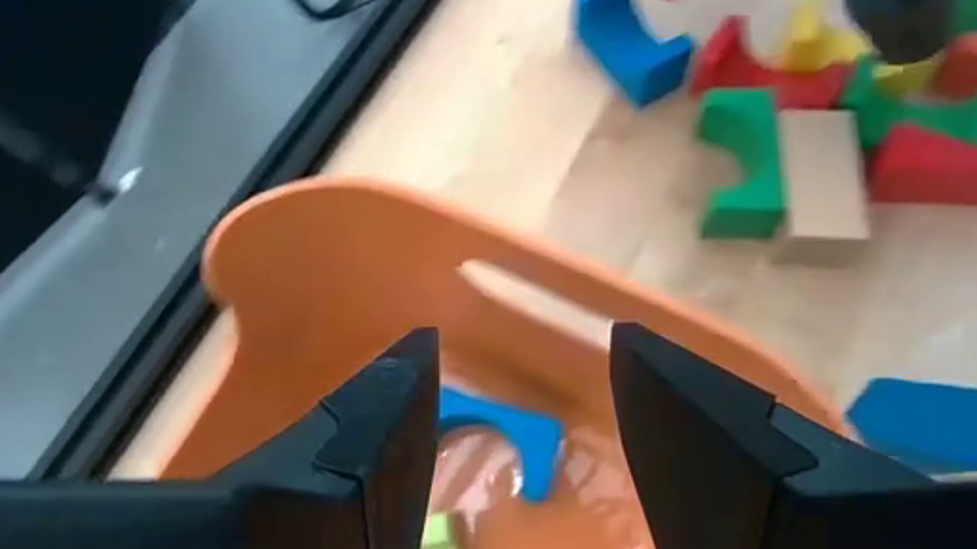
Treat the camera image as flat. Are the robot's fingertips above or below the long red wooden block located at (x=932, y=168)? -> Below
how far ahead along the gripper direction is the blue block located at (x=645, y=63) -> ~20.9 centimetres
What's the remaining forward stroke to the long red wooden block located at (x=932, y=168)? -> ~15.3 centimetres
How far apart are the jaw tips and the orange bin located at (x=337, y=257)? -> ~10.5 centimetres
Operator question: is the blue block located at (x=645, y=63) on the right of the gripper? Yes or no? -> Yes
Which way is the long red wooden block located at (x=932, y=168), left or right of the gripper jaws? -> Right
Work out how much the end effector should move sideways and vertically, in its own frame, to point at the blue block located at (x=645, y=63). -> 7.4 centimetres to the right / 4.2 centimetres up
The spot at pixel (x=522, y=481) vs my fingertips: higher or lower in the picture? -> Lower
